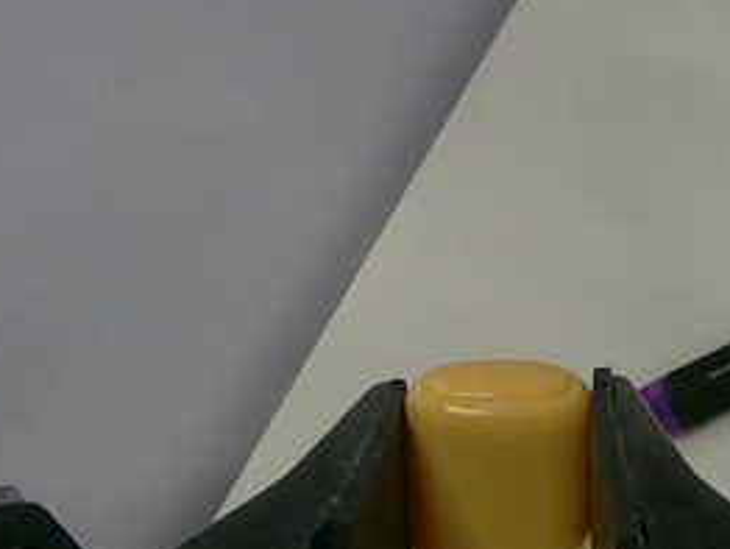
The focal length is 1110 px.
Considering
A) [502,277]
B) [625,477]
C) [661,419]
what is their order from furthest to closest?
[502,277]
[661,419]
[625,477]

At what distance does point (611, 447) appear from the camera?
0.374 feet

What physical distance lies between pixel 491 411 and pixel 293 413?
54.2cm

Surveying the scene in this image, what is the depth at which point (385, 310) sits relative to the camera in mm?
637

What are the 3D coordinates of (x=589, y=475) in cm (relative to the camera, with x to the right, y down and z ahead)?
(2.6, 2.4, 12.7)

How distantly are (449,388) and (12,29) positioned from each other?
1.553 ft

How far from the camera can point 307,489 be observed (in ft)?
0.350

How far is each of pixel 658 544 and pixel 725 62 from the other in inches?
18.48

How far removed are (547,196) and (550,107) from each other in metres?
0.057

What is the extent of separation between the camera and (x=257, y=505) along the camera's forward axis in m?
0.104

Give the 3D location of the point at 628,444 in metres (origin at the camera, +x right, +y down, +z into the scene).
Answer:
(0.028, 0.018, 0.114)

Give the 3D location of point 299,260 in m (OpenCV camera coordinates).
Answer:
(-0.037, -0.008, 0.669)

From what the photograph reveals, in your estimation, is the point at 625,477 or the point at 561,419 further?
the point at 561,419

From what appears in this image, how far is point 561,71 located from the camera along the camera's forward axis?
0.602 m

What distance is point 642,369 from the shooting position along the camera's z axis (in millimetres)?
482

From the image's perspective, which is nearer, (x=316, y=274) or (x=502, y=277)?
(x=502, y=277)

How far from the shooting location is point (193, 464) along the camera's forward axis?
686 mm

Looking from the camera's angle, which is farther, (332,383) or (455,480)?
(332,383)

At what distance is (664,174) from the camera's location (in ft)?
1.692

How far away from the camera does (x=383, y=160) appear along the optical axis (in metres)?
0.670

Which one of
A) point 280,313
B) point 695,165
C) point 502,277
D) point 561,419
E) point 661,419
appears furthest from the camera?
point 280,313

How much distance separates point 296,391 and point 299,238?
0.300 ft

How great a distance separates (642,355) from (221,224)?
0.862ft
